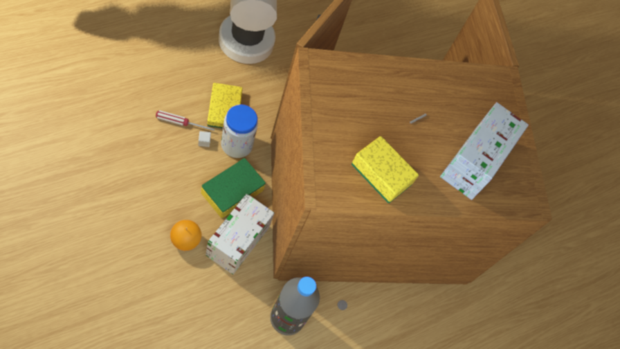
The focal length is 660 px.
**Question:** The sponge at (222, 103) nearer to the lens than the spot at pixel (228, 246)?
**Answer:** no

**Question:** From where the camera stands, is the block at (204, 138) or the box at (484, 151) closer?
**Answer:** the box

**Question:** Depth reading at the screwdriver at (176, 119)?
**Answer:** about 4.7 ft

